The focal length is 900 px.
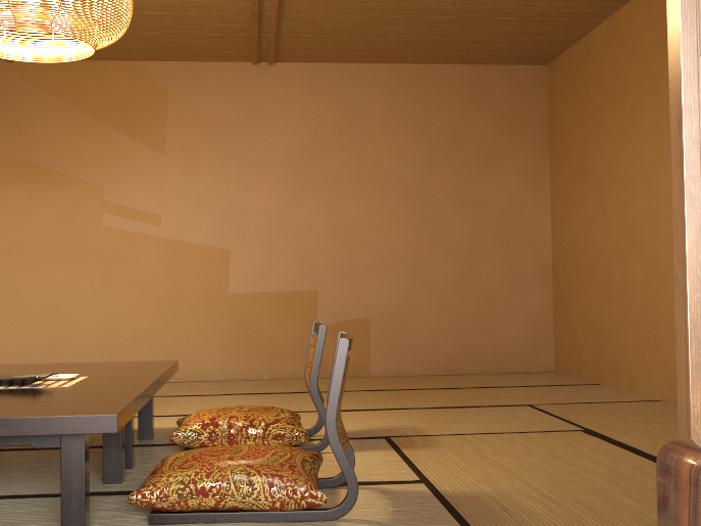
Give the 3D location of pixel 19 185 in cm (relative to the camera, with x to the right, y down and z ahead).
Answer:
(-253, -59, 693)

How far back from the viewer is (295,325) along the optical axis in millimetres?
7118

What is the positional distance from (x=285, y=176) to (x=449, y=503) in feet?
15.0

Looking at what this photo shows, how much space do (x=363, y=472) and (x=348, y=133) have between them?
4211mm

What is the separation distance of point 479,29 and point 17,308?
4.01 meters

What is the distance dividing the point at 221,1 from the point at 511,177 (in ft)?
9.39

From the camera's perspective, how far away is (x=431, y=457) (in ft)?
12.1

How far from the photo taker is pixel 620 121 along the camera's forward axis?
594cm

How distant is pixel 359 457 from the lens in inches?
147

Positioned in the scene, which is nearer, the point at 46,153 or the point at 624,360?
the point at 624,360

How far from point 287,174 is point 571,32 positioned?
2387 millimetres

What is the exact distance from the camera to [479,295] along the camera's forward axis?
7277mm

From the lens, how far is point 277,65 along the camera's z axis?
7.17m

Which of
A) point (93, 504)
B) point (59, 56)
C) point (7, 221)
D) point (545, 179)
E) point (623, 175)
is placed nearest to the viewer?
point (93, 504)

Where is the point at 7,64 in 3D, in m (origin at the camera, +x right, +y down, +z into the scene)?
(-2.63, -1.52, 6.95)

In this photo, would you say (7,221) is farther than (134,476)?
Yes

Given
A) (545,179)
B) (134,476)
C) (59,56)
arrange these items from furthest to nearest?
(545,179) → (59,56) → (134,476)

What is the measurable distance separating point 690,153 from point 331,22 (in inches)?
202

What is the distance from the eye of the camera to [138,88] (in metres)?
7.05

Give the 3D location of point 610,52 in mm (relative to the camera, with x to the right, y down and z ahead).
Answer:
(1751, -1415, 6089)

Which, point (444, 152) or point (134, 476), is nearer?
point (134, 476)

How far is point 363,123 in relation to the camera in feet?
23.7

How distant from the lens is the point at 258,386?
21.6ft
